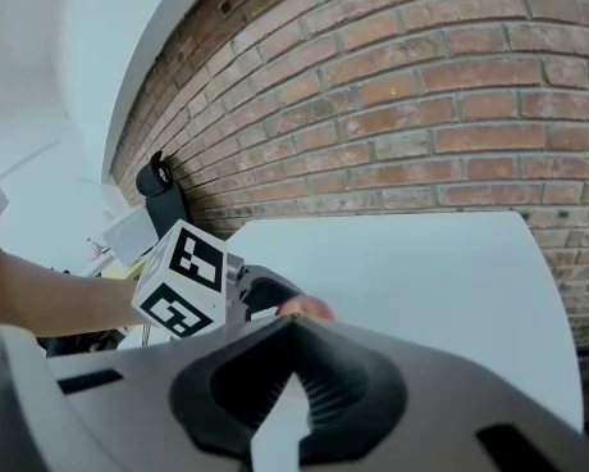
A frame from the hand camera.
Q: Camera-to-point (154, 159) range in centimeters? Leave out the unit.
A: 64.7
Q: Find the depth of point (224, 119). [centimeters] Leave out the unit.
A: 50.0
Q: What's the camera depth reading for point (357, 127) in centimeters? Leave out the unit.
A: 35.1
Q: I'd like the distance from the camera to point (414, 103). [centimeters] Leave out the unit.
A: 27.0
